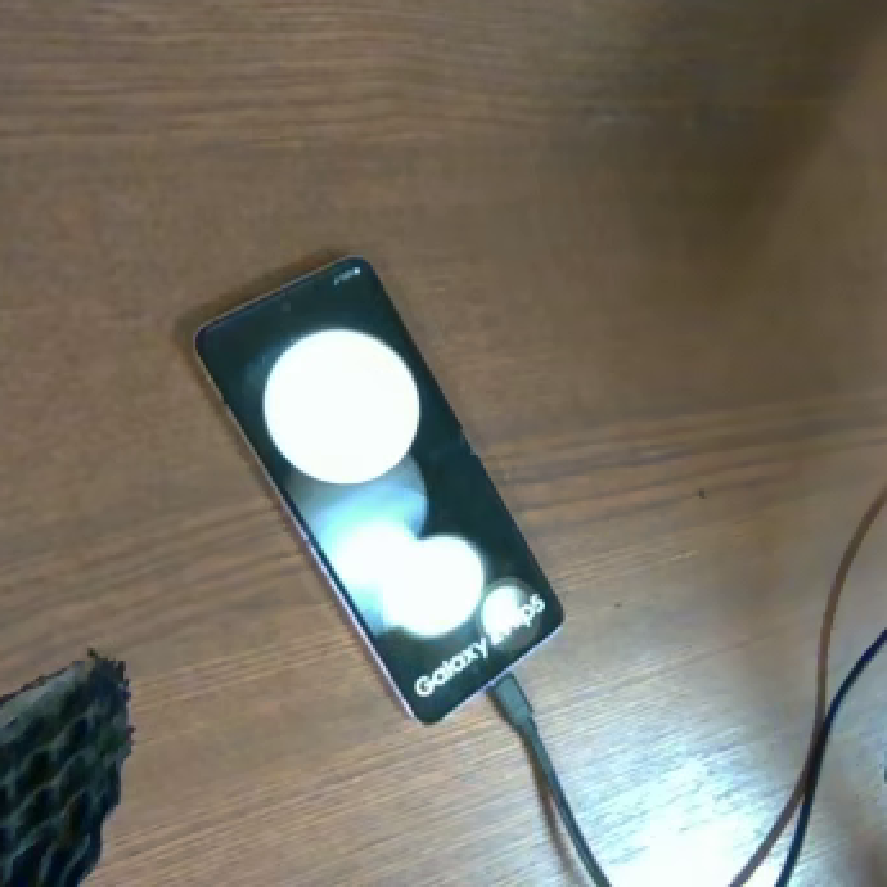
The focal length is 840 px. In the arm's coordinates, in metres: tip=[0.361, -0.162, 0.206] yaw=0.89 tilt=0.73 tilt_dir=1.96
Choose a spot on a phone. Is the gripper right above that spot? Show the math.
Phone: pixel (312, 361)
Spot straight below the gripper: (278, 614)
Gap right in the image ≈ 0.006 m
Gap up in the image ≈ 0.090 m
Image right, in the arm's axes = (cos(yaw), sin(yaw)) = (cos(0.89), sin(0.89)) = (0.629, 0.777)
Image up, in the arm's axes = (-sin(yaw), cos(yaw)) = (-0.777, 0.629)
Move = gap right × image right + gap up × image up = 0.006 × (0.629, 0.777) + 0.090 × (-0.777, 0.629) = (-0.066, 0.061) m
Target = tip + move = (0.361, -0.162) + (-0.066, 0.061) = (0.295, -0.101) m
Length of the move = √((-0.066)² + 0.061²) = 0.090 m
Lined up (within 0.02 m)? 0.090 ≥ 0.02, so no
